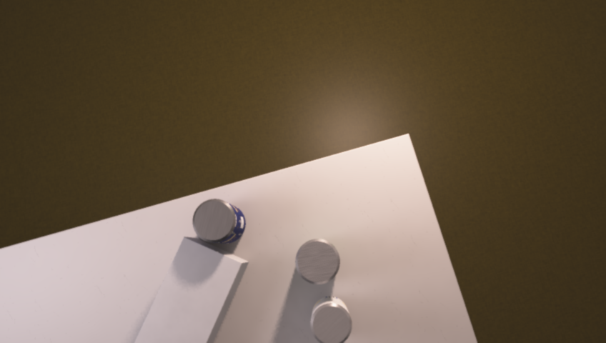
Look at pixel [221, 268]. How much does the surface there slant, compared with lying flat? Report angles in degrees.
0
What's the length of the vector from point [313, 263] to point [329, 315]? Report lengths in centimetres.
8.6
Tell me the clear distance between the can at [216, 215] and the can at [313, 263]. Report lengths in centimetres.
11.3
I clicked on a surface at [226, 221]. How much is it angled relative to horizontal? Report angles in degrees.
0
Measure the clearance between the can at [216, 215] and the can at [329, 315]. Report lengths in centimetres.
18.6
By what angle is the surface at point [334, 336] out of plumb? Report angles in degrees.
90
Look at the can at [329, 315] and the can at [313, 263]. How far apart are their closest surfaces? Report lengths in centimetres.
3.0
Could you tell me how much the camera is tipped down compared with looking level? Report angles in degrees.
80
